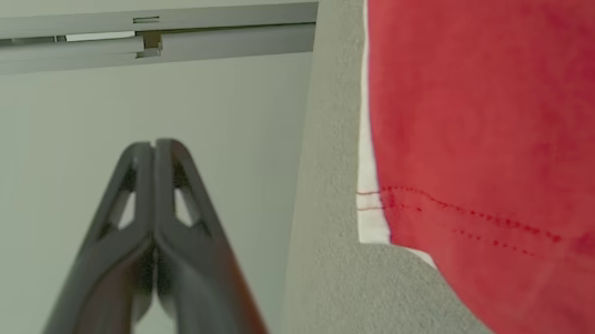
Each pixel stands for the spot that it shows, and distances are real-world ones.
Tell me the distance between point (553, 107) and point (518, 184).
1.8 centimeters
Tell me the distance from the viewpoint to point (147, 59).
70.3 centimeters
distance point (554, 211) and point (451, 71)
3.7 centimeters
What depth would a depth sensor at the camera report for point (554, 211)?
12.9 centimeters
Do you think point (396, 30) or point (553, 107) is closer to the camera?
point (553, 107)
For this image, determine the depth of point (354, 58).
37.7 centimeters
